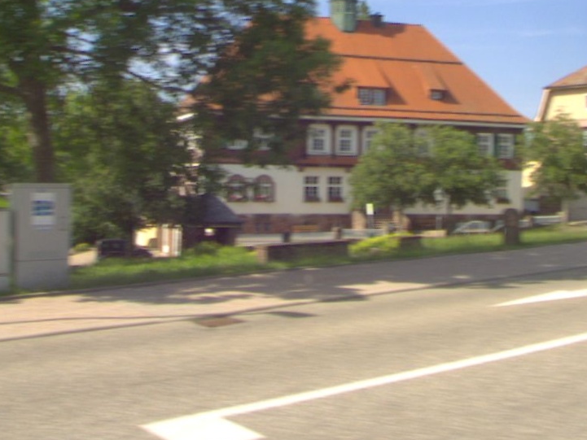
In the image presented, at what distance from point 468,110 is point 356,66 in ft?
32.0

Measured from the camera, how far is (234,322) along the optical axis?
8.92 metres

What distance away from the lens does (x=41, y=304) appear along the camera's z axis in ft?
31.1

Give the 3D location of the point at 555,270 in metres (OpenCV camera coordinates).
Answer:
(4.39, 0.81, 13.69)

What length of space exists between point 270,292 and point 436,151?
4408cm

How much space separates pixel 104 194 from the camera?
44.7 metres

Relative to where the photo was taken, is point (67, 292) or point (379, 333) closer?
point (379, 333)

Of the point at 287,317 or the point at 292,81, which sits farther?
the point at 292,81

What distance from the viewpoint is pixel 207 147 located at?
16.3 m

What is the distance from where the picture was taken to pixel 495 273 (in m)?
13.2

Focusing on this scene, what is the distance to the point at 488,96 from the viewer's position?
67646 mm

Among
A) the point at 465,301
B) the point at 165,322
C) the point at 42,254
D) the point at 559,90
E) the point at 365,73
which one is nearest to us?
the point at 165,322

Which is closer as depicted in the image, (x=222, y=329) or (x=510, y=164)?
(x=222, y=329)

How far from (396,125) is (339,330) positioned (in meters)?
46.7

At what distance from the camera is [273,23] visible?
1243 cm

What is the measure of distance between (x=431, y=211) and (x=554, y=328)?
56.8m

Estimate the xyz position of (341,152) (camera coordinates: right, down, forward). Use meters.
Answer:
(3.69, -5.01, 61.93)

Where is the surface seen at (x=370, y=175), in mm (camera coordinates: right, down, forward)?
(5004, -2844, 52527)

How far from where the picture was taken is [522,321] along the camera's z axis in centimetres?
863

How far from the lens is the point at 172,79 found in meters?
14.0

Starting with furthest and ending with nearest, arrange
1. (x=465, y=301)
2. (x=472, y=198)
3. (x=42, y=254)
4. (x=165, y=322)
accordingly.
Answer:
(x=472, y=198) > (x=42, y=254) > (x=465, y=301) > (x=165, y=322)

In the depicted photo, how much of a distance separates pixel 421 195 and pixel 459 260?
39.7 m

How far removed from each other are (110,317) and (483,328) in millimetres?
3942
